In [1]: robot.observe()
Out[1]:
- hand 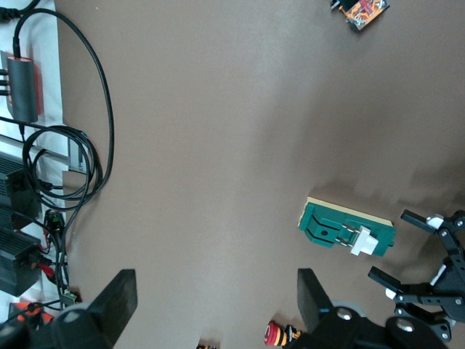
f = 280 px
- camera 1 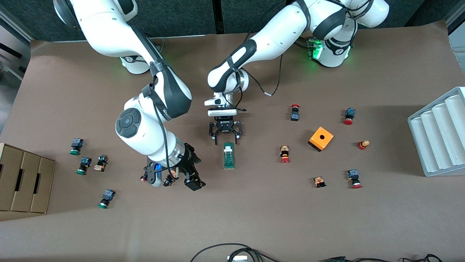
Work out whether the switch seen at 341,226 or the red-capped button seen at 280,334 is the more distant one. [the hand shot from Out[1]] The red-capped button.
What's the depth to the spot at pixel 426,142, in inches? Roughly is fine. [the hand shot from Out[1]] 13 inches.
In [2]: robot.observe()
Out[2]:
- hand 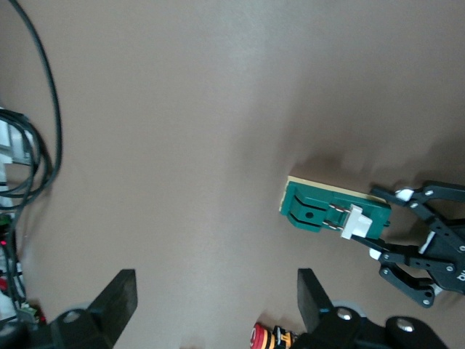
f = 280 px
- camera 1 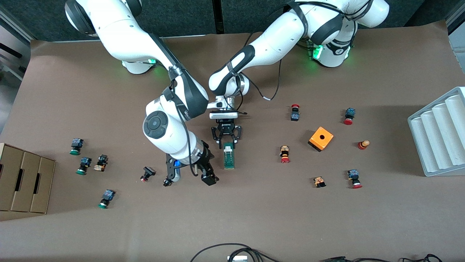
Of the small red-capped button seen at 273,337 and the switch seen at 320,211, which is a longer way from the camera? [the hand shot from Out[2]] The small red-capped button.
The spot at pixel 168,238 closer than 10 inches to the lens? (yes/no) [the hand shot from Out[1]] No.
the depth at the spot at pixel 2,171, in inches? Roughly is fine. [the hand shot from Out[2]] 17 inches.
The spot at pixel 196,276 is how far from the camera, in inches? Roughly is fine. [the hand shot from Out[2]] 17 inches.
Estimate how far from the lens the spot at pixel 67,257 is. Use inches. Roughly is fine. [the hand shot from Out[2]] 18 inches.
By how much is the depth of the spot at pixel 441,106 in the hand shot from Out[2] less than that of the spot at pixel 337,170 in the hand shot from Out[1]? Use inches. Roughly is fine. 3 inches.
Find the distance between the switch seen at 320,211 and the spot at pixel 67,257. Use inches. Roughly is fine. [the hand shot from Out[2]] 17 inches.
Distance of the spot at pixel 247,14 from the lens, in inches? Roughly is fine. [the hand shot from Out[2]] 11 inches.
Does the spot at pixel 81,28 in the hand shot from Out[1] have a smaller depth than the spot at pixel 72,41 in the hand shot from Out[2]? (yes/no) No.
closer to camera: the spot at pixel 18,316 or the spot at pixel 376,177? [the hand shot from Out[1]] The spot at pixel 376,177.
